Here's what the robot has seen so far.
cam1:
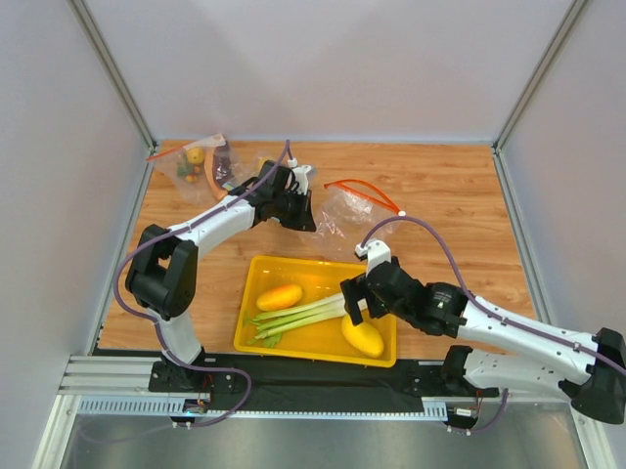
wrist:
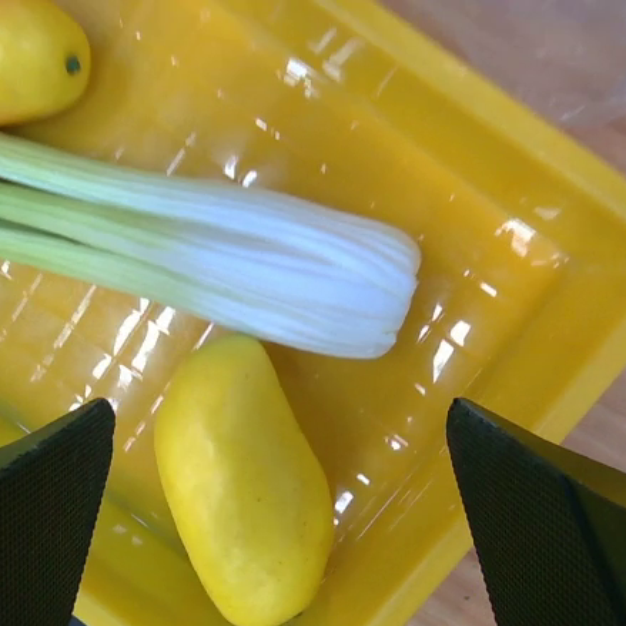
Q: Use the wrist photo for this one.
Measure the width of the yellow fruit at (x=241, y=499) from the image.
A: 6.0 centimeters
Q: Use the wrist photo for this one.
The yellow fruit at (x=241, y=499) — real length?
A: 10.7 centimeters
